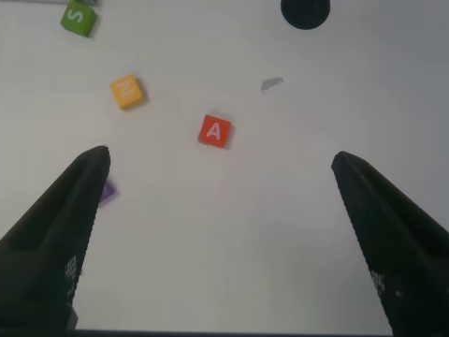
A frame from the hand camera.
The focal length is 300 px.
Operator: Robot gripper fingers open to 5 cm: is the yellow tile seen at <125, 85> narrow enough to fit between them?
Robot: yes
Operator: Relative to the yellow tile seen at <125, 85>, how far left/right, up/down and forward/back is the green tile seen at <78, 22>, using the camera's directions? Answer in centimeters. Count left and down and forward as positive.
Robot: [5.5, -7.2, 0.3]
